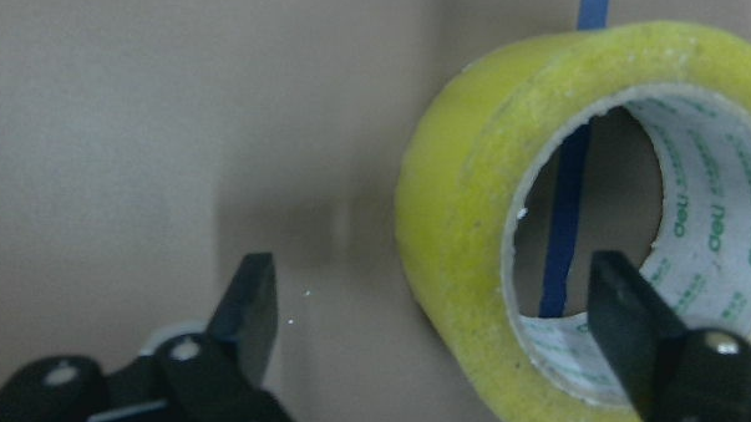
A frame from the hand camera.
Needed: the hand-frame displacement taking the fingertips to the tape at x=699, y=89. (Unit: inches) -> 2.5 inches right; 2.1 inches up; 0.3 inches back
